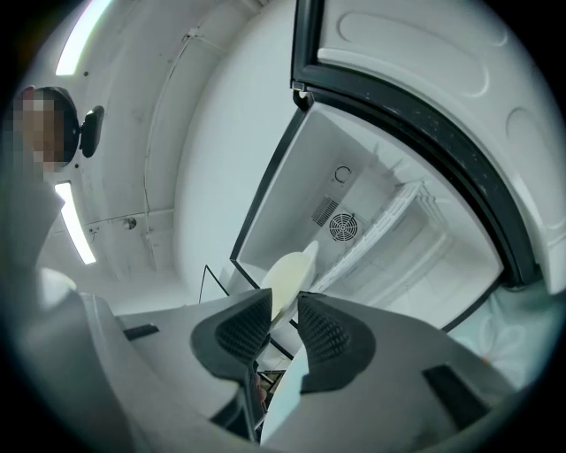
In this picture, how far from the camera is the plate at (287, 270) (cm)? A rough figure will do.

Somewhere near 15 centimetres.

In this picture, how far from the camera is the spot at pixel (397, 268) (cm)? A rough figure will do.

Somewhere near 31 centimetres.

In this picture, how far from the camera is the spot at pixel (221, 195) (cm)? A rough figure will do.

Somewhere near 105 centimetres.

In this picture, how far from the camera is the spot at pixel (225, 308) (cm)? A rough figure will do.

Somewhere near 7 centimetres.

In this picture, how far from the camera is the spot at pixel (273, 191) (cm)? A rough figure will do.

Somewhere near 24 centimetres.

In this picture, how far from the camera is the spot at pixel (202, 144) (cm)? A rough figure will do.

Somewhere near 111 centimetres.

